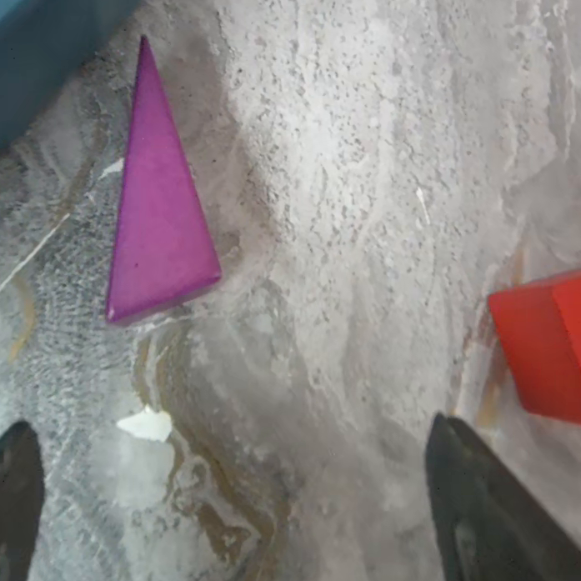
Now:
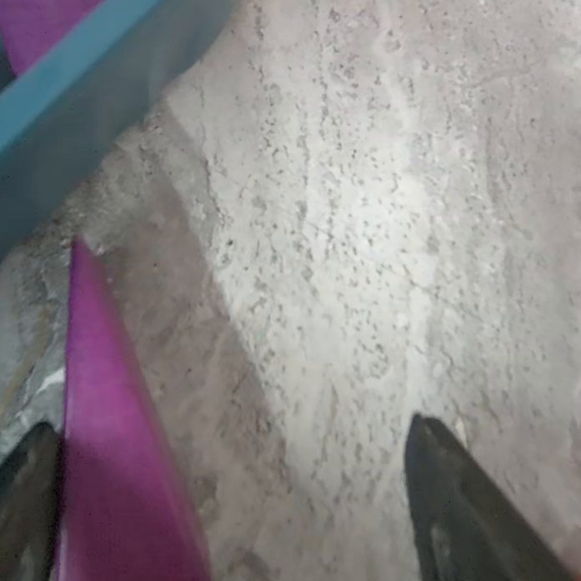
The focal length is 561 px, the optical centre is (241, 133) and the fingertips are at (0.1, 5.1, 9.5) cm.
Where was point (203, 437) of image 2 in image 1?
[227, 206]
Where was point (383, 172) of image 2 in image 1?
[356, 18]
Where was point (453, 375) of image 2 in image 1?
[413, 158]
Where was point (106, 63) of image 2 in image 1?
out of view
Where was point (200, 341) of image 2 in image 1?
[221, 140]
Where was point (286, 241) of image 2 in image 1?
[283, 68]
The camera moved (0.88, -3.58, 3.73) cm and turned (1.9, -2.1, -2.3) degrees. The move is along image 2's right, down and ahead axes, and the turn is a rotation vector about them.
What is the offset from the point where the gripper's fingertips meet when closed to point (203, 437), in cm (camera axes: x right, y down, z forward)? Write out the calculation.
In image 1: (227, 206)
Lens distortion: small
Without the rotation = (227, 206) rotated by (-1.9, 2.1, 2.3) degrees = (244, 225)
Shift in y = 225 - 437 = -212 px
Pixels from centre = 225 - 133 = 92 px
Depth = (focal length × move down - pixels from centre × move ahead) / shift = (561 × (-3.58) - 92 × 3.73) / (-212) = (-2008.38 - 343.16) / (-212) = -2351.54 / (-212) = 11.1 cm
Right of the camera ≈ -0.8 cm
Down from the camera ≈ 5.6 cm
From the fingertips = (right, down, depth) - fingertips = (-0.8, 5.6, 11.1) - (0.1, 5.1, 9.5) = (-0.9, 0.5, 1.6) cm
Between the fingers? maybe
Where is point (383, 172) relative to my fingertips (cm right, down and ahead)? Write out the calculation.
In image 1: (356, 18)
Lens distortion: small, but non-square pixels can throw off triangulation
Depth ≈ 13.9 cm
Right of the camera = (x - centre x) × depth / focal length = (383 - 241) × 13.9 / 561 = 3.5 cm
Down from the camera = (y - centre y) × depth / focal length = (172 - 133) × 13.9 / 561 = 1.0 cm
From the fingertips = (right, down, depth) - fingertips = (3.5, 1.0, 13.9) - (0.1, 5.1, 9.5) = (3.4, -4.1, 4.4) cm
Between the fingers? no
